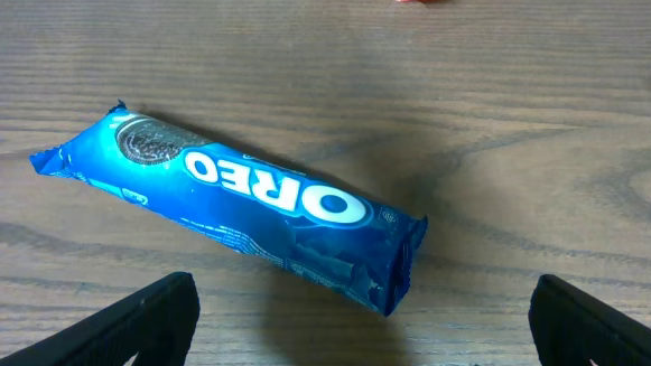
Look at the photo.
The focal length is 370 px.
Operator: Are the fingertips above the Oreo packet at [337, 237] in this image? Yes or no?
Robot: no
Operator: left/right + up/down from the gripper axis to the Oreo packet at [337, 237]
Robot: left by 0.9 centimeters, down by 2.5 centimeters
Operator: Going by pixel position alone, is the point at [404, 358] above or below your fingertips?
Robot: below
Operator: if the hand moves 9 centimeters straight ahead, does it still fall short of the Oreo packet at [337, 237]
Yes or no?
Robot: no
